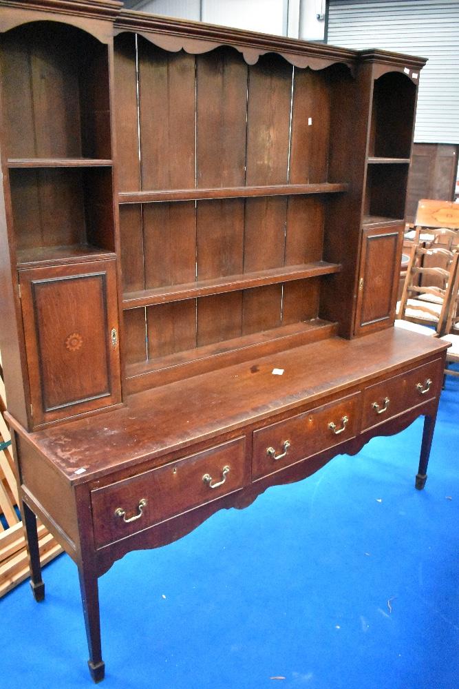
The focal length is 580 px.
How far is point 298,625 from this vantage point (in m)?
2.37

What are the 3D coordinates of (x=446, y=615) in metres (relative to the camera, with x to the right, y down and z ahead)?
(0.91, 1.14, 2.45)

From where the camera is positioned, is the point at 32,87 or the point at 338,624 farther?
the point at 338,624

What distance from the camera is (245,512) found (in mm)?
3074

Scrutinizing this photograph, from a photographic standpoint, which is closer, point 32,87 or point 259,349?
point 32,87

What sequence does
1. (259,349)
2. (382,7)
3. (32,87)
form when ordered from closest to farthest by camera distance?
1. (32,87)
2. (259,349)
3. (382,7)

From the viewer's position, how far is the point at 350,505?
3.16 m

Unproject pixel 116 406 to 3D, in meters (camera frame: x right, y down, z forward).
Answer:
(-0.44, 0.24, 2.28)

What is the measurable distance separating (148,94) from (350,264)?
1.32 m

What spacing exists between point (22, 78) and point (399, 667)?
2512 millimetres

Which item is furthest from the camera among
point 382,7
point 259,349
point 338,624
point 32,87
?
point 382,7

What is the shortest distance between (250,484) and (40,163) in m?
1.42

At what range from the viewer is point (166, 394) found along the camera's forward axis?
243cm

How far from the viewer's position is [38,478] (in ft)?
7.10

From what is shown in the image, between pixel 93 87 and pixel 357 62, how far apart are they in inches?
53.3

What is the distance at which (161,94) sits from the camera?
2283 mm

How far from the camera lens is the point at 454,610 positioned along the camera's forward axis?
2479mm

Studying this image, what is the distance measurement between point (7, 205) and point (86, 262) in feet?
1.06

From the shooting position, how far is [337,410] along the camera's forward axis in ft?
8.59

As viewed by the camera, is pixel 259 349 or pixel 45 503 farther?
pixel 259 349

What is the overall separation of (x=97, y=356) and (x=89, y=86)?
0.95m

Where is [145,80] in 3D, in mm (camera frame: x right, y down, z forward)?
(-321, -1007, 2225)

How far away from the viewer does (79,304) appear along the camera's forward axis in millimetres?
2059
